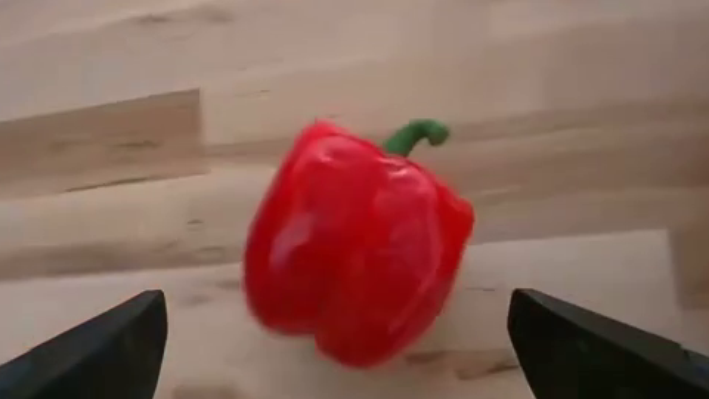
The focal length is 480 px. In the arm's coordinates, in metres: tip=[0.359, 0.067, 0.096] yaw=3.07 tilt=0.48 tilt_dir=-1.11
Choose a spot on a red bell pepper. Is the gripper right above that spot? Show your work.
Red bell pepper: at (355, 243)
Spot straight below the gripper: (374, 291)
Offset right in the picture ≈ -0.005 m
Offset up in the picture ≈ 0.016 m
Picture right, in the arm's axes = (cos(yaw), sin(yaw)) = (cos(3.07), sin(3.07)) = (-0.997, 0.072)
Picture up, in the arm's axes = (-sin(yaw), cos(yaw)) = (-0.072, -0.997)
Move = offset right × picture right + offset up × picture up = -0.005 × (-0.997, 0.072) + 0.016 × (-0.072, -0.997) = (0.004, -0.016) m
New position = tip + move = (0.359, 0.067) + (0.004, -0.016) = (0.363, 0.051) m
Length of the move = √(0.004² + (-0.016)²) = 0.016 m
Lined up (within 0.02 m)? 0.016 < 0.02, so yes
